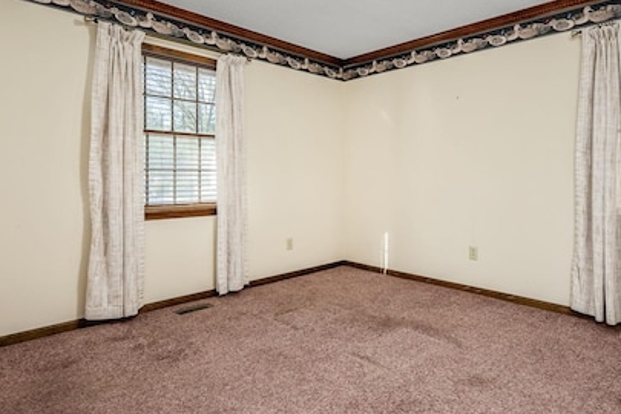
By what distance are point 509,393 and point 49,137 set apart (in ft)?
11.0

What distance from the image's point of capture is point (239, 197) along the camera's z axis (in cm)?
400

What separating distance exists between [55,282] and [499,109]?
375cm

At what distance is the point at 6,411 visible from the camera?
221 centimetres

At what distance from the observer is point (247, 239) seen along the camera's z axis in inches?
165

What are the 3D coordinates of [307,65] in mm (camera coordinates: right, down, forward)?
(-11, -1612, 4609)

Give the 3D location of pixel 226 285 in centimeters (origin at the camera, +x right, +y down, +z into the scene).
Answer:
(-74, 71, 399)

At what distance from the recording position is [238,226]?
402cm

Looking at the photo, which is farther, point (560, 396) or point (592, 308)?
point (592, 308)

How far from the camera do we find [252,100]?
4203mm

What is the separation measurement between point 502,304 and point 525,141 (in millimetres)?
1418

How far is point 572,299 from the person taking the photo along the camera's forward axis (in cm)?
304

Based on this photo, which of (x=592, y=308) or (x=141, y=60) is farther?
(x=141, y=60)

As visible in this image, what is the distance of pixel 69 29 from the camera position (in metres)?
3.19

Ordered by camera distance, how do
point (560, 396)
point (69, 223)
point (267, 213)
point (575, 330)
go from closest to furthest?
point (560, 396)
point (575, 330)
point (69, 223)
point (267, 213)

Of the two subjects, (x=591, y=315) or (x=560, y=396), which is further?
(x=591, y=315)

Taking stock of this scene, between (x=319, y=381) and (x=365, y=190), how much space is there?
2.83 metres

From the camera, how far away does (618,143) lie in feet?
8.88

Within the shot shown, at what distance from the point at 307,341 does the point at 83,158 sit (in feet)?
6.94

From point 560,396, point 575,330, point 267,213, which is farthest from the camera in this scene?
point 267,213

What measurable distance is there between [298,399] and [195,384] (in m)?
0.59

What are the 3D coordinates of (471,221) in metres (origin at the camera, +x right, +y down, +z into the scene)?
(1.54, 0.13, 3.77)

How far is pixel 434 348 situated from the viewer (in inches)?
103
